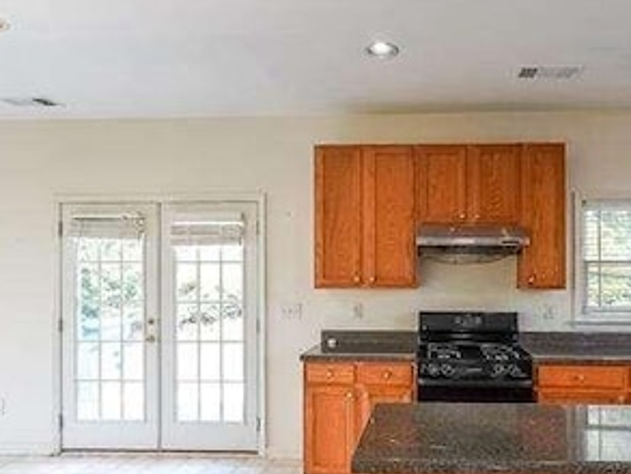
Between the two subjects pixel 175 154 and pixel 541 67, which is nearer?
pixel 541 67

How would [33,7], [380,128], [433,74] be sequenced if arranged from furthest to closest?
[380,128] → [433,74] → [33,7]

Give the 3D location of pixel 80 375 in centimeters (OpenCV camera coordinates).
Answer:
(-183, 113, 516)

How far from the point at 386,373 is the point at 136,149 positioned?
2.69m

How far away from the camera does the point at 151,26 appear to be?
3260 mm

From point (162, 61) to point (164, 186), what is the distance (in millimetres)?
1496

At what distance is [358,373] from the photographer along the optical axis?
408 cm

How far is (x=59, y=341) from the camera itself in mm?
5188

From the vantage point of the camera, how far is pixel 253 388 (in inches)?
192

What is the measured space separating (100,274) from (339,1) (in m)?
3.28

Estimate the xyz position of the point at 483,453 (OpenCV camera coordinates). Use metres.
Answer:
(0.46, 0.60, 1.62)

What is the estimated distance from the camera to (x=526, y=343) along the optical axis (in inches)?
172

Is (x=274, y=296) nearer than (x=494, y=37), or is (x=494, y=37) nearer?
(x=494, y=37)

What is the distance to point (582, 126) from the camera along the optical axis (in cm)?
447

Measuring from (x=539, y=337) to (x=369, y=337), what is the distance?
4.17ft

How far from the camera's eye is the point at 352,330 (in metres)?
4.69

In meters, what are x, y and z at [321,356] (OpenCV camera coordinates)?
(0.06, 0.82, 4.16)

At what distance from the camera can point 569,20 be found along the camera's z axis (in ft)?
9.49

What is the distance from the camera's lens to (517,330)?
4420 millimetres

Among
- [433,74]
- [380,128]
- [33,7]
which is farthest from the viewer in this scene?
[380,128]

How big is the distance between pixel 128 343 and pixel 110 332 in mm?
165

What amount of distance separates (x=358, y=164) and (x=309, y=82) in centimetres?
70

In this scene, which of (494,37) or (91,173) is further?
(91,173)
